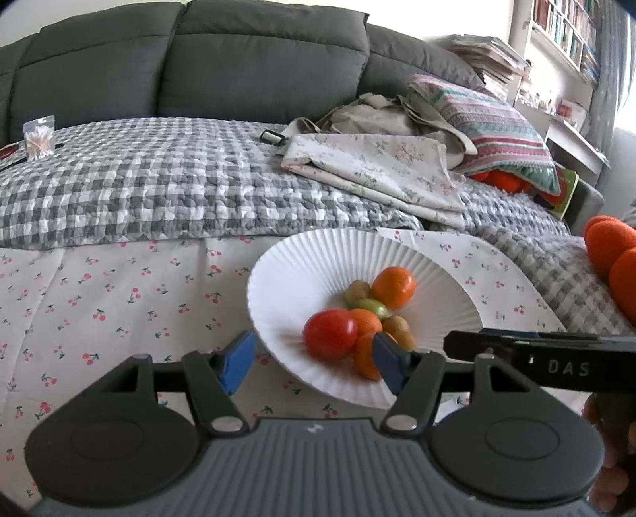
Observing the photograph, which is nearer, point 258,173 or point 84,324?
point 84,324

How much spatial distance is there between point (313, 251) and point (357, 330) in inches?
4.29

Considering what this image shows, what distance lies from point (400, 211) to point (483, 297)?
0.168 metres

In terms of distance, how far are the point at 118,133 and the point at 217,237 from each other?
1.482 feet

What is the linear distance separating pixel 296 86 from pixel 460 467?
842 mm

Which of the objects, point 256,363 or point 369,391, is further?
point 256,363

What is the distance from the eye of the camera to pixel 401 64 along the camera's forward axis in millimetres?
773

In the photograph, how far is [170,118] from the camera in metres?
0.625

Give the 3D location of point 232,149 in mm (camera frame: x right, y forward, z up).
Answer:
(-135, 448, 194)

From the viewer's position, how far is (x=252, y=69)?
2.152 ft

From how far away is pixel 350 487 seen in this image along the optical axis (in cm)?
4.2

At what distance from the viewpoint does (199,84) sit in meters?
0.643

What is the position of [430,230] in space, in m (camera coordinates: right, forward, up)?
(0.178, 0.426, 0.055)

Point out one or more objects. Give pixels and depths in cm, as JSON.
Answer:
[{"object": "white ribbed plate", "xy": [301, 259], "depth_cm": 28.8}, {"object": "red tomato", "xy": [329, 333], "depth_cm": 20.6}, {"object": "grey checked blanket", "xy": [159, 187], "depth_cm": 31.8}, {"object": "cherry-print cloth", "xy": [119, 286], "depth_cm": 24.9}, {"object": "striped pillow", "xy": [497, 131], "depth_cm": 52.6}, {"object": "green fruit", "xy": [371, 306], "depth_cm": 25.3}]

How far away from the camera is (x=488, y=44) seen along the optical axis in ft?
2.396

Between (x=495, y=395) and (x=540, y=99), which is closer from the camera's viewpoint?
(x=495, y=395)

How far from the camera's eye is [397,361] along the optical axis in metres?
0.098

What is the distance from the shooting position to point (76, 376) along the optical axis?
16.7cm
